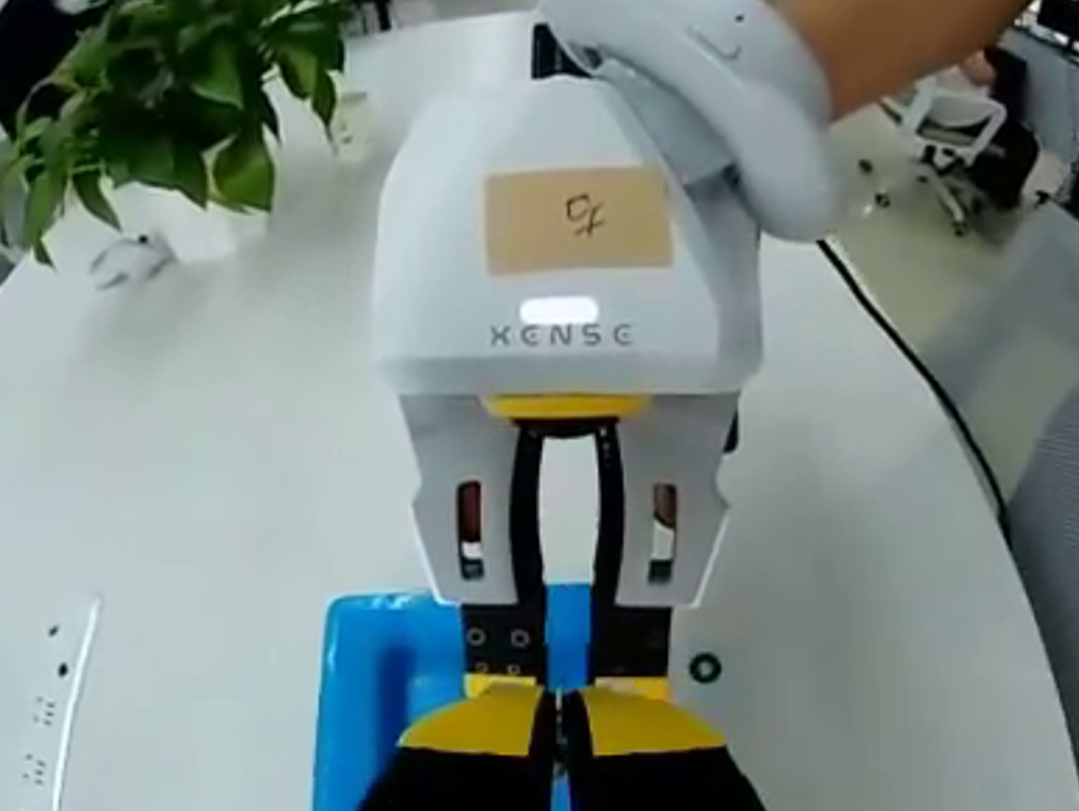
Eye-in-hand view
the blue container at column 392, row 658 is the destination; in depth from the camera, the tan label goes farther
In this photo, the way the blue container at column 392, row 658 must go, left or right, to reach the tan label is right.
The answer for where the tan label is vertically in the image relative to the blue container at column 392, row 658 is up.
